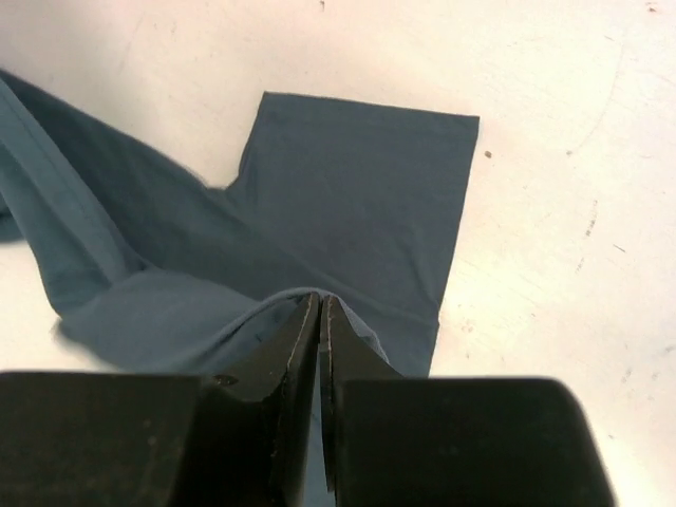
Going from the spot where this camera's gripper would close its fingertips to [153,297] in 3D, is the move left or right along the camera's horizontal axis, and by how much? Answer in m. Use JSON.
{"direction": "left", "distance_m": 0.144}

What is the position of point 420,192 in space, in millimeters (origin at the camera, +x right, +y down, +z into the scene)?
(73, -60, 369)

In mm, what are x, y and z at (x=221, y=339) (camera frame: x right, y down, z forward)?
(-88, 60, 310)

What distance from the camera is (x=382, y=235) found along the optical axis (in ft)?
1.20

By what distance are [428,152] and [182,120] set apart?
22.5cm

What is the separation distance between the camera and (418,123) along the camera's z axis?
0.37 meters

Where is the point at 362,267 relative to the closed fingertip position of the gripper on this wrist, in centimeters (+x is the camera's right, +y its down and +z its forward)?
(2.8, -1.0, 21.5)

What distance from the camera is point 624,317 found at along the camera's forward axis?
1.191ft

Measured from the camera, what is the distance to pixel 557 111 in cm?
37.4

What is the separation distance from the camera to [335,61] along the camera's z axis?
377 millimetres

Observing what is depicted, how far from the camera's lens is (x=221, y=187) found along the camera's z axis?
1.215ft

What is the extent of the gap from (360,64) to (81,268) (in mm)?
299

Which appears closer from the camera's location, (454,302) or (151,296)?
(151,296)

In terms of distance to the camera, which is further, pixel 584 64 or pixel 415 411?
pixel 584 64

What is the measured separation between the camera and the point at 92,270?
13.39 inches

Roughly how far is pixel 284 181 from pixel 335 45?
0.441ft

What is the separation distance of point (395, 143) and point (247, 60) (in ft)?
0.51

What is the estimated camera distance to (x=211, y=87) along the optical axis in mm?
376

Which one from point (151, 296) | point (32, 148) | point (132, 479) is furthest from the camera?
point (151, 296)

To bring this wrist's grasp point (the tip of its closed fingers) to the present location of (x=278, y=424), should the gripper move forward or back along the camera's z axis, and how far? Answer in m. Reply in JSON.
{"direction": "back", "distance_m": 0.101}

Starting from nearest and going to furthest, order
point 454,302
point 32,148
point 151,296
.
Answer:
point 32,148 < point 151,296 < point 454,302

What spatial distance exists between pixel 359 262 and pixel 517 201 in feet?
0.50

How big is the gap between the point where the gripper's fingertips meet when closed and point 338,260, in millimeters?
217

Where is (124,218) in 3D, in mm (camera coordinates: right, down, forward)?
(-192, -37, 368)

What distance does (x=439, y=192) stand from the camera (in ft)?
1.21
